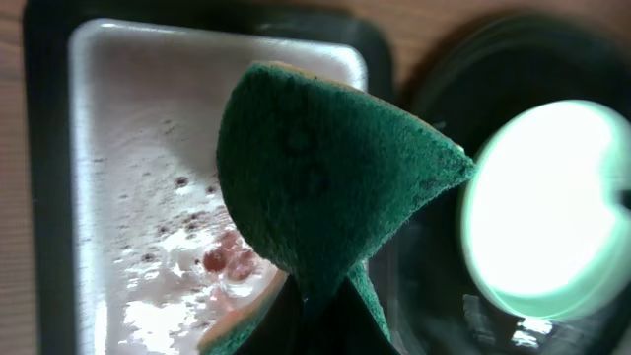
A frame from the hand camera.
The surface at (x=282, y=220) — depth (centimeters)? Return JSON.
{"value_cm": 8.0}
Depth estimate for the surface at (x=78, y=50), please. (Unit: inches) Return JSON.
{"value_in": 6.7}
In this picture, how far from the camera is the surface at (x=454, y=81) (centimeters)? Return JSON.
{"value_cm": 26.1}
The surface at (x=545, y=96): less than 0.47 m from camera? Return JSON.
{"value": true}
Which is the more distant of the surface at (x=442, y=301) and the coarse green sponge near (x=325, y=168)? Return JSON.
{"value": "surface at (x=442, y=301)"}
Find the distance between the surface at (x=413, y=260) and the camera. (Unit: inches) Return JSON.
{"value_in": 10.1}
